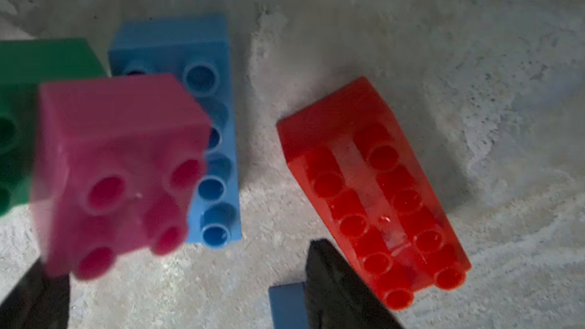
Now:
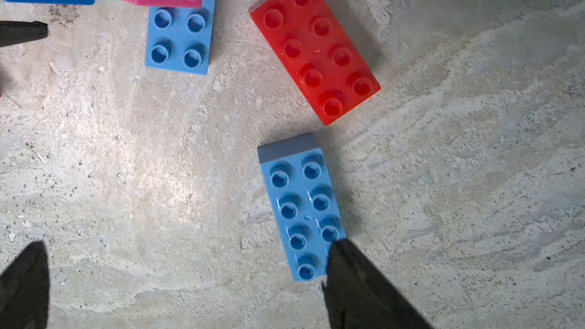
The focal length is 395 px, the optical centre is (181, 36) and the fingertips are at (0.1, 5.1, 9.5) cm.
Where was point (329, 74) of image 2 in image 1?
[398, 252]
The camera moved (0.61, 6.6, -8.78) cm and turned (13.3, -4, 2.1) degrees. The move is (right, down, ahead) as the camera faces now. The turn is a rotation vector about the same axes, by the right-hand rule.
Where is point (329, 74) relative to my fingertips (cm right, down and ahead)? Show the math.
Same point in image 1: (398, 252)
Lens distortion: small
With the camera's turn undone = (398, 252) rotated by (-13.3, 4, -2.1) degrees = (492, 395)
Shift in y = 395 − 74 = 321 px
Pixels from centre = 395 − 36 = 359 px
Depth = (focal length × move down − pixels from centre × move ahead) ÷ shift = (395 × 6.6 − 359 × (-8.78)) ÷ 321 = (2607 − (-3152.02)) ÷ 321 = 5759.02 ÷ 321 = 17.9 cm
Right of the camera = (x − centre x) × depth ÷ focal length = (329 − 181) × 17.9 ÷ 395 = 6.7 cm
Down from the camera = (y − centre y) × depth ÷ focal length = (74 − 36) × 17.9 ÷ 395 = 1.7 cm
Offset = (right, down, depth) − fingertips = (6.7, 1.7, 17.9) − (0.1, 5.1, 9.5) = (6.6, -3.4, 8.4) cm
If I closed now, would that point be between the fingertips? no
